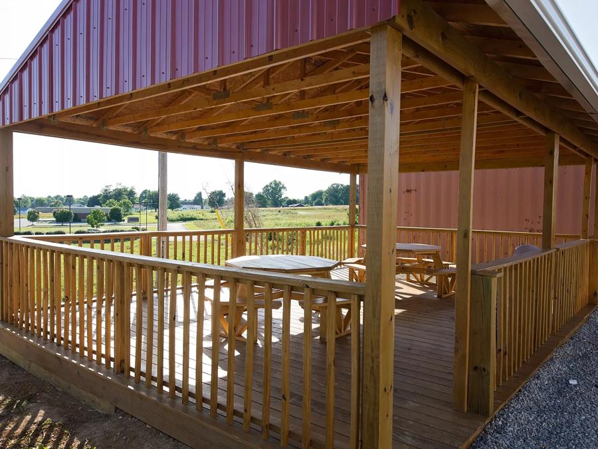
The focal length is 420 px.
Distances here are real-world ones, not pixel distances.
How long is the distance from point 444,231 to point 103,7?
6420 millimetres

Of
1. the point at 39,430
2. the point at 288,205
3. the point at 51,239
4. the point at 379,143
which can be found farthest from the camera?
the point at 288,205

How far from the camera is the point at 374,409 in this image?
6.46 ft

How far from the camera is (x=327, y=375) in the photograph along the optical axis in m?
2.14

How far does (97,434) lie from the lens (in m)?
2.99

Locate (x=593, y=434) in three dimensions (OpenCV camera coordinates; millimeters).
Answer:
(1954, 1388, 2799)

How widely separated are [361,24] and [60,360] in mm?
3629

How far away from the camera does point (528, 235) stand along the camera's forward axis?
685 centimetres

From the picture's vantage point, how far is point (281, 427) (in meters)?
2.28

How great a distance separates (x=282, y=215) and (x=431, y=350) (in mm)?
23123

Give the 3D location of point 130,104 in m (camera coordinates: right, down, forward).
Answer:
(-1.95, -1.38, 4.88)

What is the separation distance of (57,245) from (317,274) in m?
2.49

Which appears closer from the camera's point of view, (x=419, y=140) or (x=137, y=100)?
(x=137, y=100)

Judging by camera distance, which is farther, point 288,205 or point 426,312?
point 288,205

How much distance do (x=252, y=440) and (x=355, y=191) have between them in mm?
7434

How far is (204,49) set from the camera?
8.95 ft

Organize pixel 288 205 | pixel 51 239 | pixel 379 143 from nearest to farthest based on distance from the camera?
pixel 379 143 → pixel 51 239 → pixel 288 205

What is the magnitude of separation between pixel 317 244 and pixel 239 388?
5.03 m

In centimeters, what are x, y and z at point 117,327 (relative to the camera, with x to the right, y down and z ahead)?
(-139, 79, 324)

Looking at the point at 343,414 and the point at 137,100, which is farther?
the point at 137,100

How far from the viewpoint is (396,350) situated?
3908 mm

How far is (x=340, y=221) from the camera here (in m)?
27.1

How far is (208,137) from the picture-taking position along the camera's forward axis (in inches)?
239
